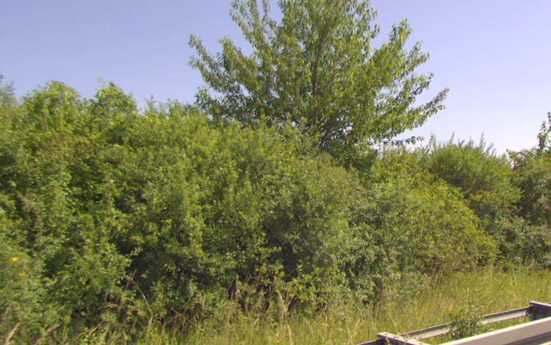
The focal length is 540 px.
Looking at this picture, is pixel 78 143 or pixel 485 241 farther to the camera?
pixel 485 241

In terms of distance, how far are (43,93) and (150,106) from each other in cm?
186

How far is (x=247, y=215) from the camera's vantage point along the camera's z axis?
21.1 feet

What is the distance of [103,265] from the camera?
558cm

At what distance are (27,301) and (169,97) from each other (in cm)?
523

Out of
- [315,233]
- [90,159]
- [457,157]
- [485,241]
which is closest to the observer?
[90,159]

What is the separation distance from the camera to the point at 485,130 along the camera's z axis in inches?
572

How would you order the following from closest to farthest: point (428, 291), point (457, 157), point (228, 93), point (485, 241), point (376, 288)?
point (376, 288) → point (428, 291) → point (485, 241) → point (228, 93) → point (457, 157)

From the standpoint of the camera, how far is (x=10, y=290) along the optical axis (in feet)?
16.0

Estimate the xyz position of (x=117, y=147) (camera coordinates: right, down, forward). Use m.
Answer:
(-1.89, -0.28, 6.76)

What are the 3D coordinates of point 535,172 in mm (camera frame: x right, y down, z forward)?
(6784, 7, 13809)

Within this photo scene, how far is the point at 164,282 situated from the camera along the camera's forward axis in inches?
244

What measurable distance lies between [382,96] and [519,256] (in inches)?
190

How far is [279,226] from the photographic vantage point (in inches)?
280

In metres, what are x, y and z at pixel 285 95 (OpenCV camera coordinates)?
(0.24, -1.68, 12.62)

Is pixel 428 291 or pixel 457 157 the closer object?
pixel 428 291

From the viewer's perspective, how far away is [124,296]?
6008 millimetres

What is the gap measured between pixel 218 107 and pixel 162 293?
5.37m

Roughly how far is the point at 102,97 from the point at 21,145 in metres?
1.95

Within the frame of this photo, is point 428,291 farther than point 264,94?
No

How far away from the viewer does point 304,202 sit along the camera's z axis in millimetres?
7141

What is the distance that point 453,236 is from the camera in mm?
10070

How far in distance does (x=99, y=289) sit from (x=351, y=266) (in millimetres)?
3815
